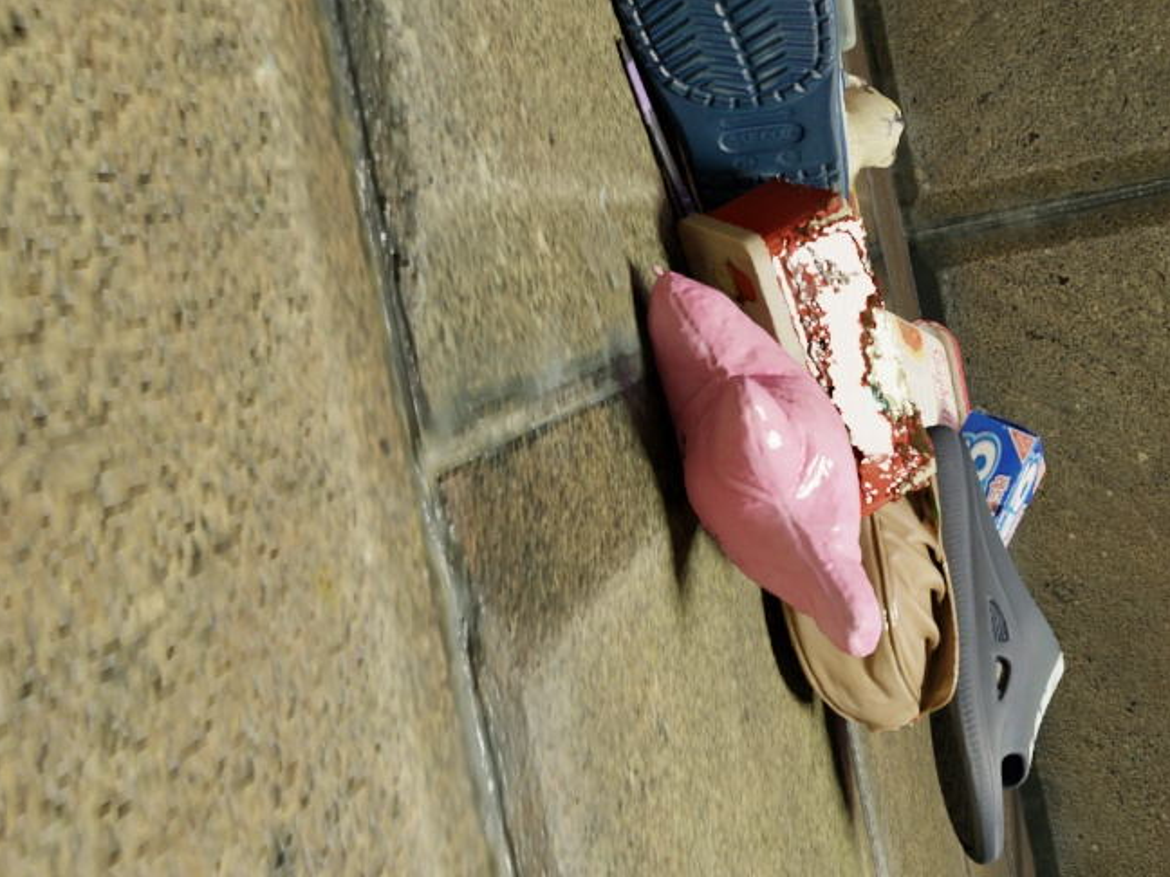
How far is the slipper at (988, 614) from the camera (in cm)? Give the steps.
Opposite edges: (963, 439), (972, 861)
Physical size across the line of sight ≈ 25.9 cm
Apparent size = √((972 − 963)² + (861 − 439)²) = 422 px
Focal length ≈ 1660 px
Depth = focal length × physical size ÷ apparent size = 1660 × 25.9 ÷ 422 = 101.9 cm
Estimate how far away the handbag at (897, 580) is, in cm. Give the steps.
Opposite edges: (891, 500), (891, 730)
Physical size across the line of sight ≈ 13.3 cm
Apparent size = 730 − 500 = 230 px
Depth = focal length × physical size ÷ apparent size = 1660 × 13.3 ÷ 230 = 96.0 cm
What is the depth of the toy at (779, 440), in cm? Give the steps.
Opposite edges: (656, 273), (867, 655)
Physical size across the line of sight ≈ 19.5 cm
Apparent size = √((867 − 656)² + (655 − 273)²) = 436 px
Depth = focal length × physical size ÷ apparent size = 1660 × 19.5 ÷ 436 = 74.2 cm
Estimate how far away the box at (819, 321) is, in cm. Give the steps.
Opposite edges: (732, 198), (931, 476)
Physical size across the line of sight ≈ 17.5 cm
Apparent size = √((931 − 732)² + (476 − 198)²) = 342 px
Depth = focal length × physical size ÷ apparent size = 1660 × 17.5 ÷ 342 = 84.9 cm
